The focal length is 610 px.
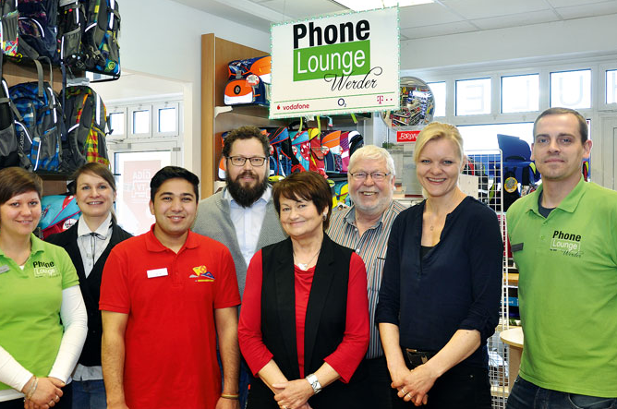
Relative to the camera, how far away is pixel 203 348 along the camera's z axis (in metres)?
2.18

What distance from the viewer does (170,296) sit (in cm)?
213

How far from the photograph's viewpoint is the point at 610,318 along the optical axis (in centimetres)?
205

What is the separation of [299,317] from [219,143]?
12.1 ft

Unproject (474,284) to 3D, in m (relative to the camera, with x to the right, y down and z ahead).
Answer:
(0.54, 0.26, 2.00)

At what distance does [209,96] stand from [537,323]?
13.3ft

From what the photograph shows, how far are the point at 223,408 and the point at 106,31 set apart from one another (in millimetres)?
2520

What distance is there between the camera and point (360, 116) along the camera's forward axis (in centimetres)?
528

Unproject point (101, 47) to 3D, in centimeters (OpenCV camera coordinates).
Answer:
(-126, -95, 366)

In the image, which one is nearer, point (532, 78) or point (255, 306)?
point (255, 306)

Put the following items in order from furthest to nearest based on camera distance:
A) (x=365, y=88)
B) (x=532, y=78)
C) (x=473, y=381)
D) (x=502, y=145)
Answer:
(x=532, y=78) → (x=502, y=145) → (x=365, y=88) → (x=473, y=381)

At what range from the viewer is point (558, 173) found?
215cm

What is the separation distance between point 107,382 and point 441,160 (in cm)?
138

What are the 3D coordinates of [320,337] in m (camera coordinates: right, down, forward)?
(0.04, 0.45, 2.05)

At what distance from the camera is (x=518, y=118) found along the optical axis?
689 centimetres

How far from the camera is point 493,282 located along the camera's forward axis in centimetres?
198

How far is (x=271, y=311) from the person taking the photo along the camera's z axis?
208 cm

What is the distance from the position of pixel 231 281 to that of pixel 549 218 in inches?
46.1

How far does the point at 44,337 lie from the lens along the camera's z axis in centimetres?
227

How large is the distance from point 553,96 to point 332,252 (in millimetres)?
5457

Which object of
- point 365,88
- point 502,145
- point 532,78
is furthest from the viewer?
point 532,78

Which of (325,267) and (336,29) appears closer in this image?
(325,267)

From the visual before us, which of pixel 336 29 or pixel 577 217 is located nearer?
pixel 577 217
